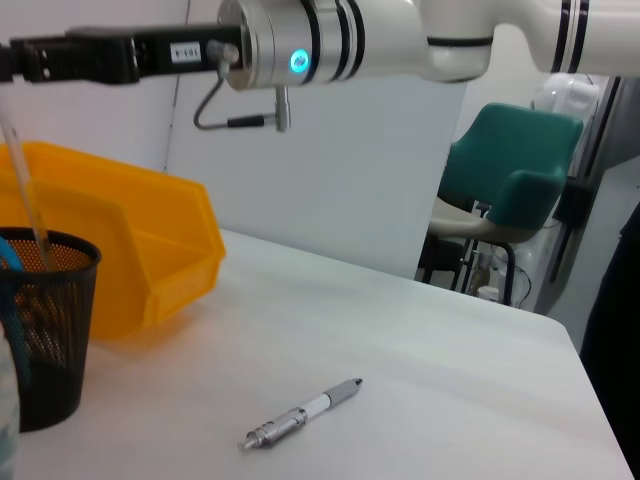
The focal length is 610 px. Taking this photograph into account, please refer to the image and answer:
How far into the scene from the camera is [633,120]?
6.027 feet

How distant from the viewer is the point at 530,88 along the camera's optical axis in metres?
2.374

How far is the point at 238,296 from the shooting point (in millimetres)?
658

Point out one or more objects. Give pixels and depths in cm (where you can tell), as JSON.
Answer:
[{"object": "holder", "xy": [45, 331], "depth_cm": 35.6}, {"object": "ruler", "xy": [29, 192]}, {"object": "pen", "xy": [301, 414], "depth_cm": 43.7}, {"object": "small white label", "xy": [187, 51]}]

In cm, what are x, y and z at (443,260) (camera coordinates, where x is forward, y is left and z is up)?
(247.0, -53.1, -7.3)

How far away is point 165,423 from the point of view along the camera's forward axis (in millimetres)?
406

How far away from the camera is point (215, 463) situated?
0.377 m

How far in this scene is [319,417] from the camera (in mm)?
452

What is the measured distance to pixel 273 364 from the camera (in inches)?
20.51

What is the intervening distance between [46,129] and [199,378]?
338mm

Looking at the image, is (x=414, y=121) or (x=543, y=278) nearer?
(x=414, y=121)

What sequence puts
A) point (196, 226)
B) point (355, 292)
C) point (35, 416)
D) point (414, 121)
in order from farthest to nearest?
point (414, 121) → point (355, 292) → point (196, 226) → point (35, 416)

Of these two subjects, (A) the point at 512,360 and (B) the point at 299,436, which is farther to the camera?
(A) the point at 512,360

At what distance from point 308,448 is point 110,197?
32.5 cm

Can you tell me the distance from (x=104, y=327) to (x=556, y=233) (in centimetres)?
185.3

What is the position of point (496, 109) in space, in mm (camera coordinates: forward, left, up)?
(1749, -525, 380)

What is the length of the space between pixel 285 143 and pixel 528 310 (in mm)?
1506

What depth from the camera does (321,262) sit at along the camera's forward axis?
2.758ft
